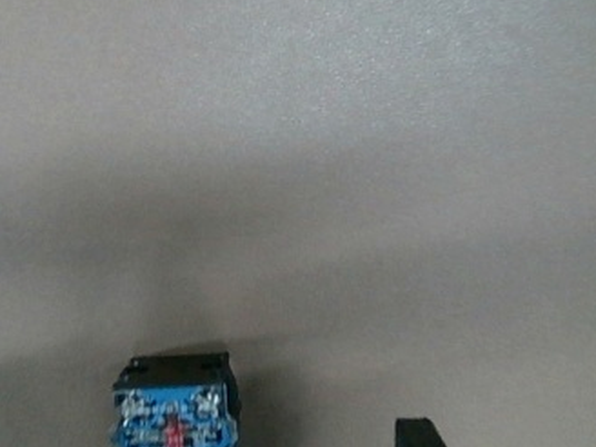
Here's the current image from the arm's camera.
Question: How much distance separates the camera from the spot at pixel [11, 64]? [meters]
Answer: 0.21 meters.

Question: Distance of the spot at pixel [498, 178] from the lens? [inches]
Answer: 9 inches.

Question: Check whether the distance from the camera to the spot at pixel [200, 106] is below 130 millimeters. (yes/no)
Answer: No.

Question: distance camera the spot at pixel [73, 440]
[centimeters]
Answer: 23 centimeters.

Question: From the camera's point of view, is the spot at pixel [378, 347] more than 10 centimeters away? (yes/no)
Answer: Yes.

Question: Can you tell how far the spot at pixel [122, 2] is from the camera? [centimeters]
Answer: 21 centimeters.

